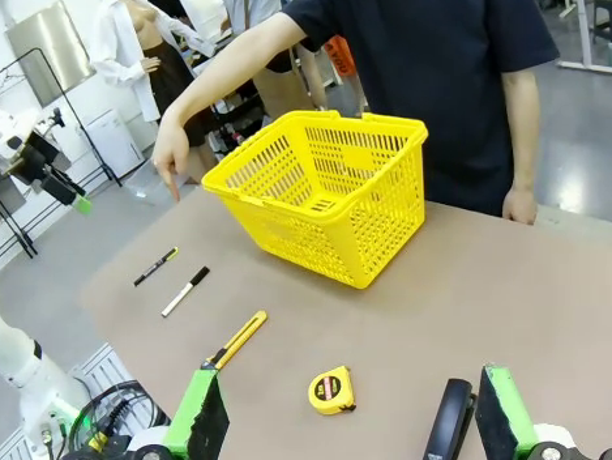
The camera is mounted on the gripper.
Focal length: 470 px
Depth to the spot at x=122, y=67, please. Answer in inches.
83.8 inches from the camera.
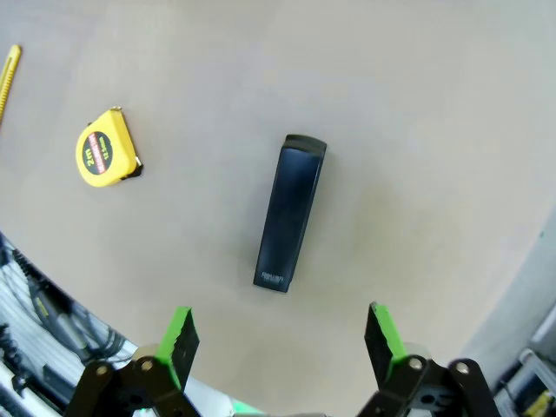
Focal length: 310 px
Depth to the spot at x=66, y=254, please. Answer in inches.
11.7 inches from the camera.
